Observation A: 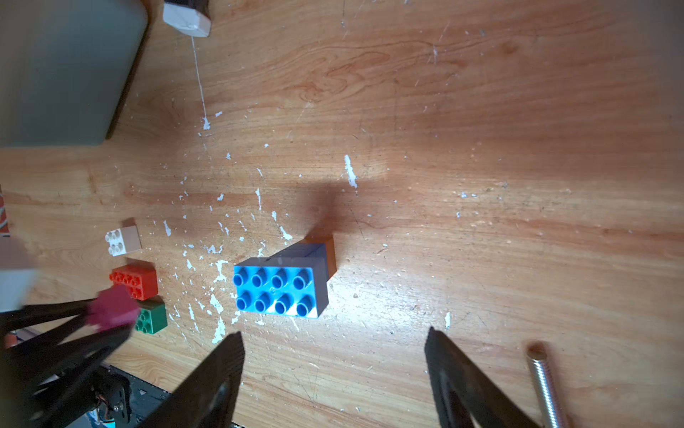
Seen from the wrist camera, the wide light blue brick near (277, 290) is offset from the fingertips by 1.6 in left.
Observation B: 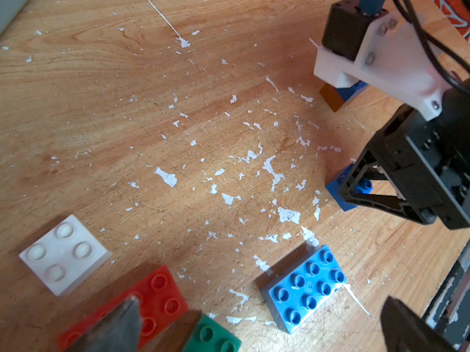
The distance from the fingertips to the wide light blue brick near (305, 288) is 4.1 in.
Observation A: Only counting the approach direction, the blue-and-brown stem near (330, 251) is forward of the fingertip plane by 4.6 in.
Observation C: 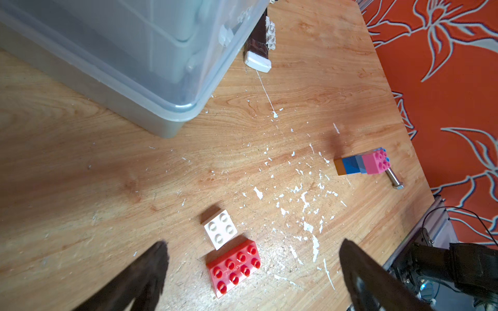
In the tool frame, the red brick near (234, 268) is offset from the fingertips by 0.8 in left, 5.0 in down and 2.6 in forward.
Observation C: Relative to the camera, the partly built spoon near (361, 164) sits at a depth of 12.1 in.
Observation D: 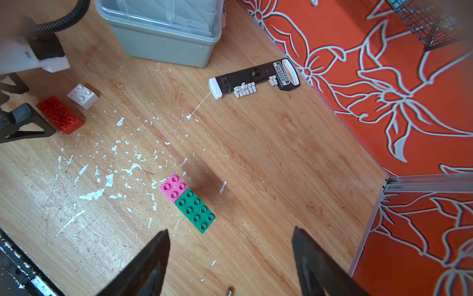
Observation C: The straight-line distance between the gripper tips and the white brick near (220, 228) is 5.2 in.
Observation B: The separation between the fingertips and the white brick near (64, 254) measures 5.0 in.
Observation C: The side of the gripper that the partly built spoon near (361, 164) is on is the right.
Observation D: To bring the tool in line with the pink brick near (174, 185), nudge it left.
